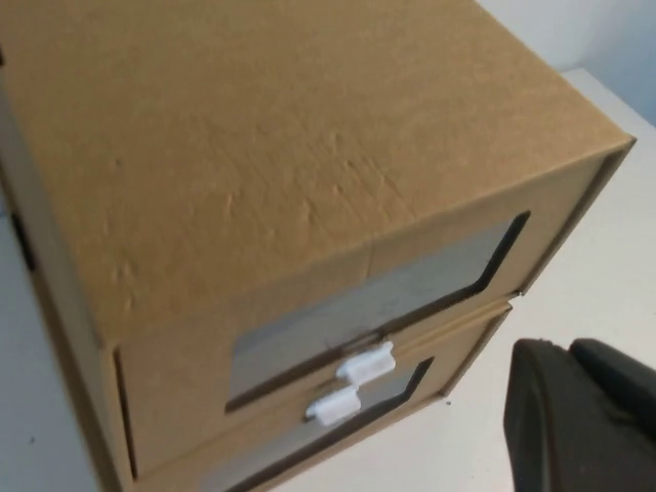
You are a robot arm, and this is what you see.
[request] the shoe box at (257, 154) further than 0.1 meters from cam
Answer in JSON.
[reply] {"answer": true}
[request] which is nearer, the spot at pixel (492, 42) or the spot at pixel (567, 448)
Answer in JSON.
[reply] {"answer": "spot at pixel (567, 448)"}
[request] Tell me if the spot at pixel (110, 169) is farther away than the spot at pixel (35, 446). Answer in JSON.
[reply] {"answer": false}
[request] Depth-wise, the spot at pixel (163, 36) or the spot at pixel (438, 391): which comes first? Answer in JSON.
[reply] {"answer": "spot at pixel (163, 36)"}
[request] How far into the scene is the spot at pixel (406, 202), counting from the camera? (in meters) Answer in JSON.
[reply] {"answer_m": 0.228}
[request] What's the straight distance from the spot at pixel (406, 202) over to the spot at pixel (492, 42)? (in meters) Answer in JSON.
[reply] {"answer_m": 0.123}
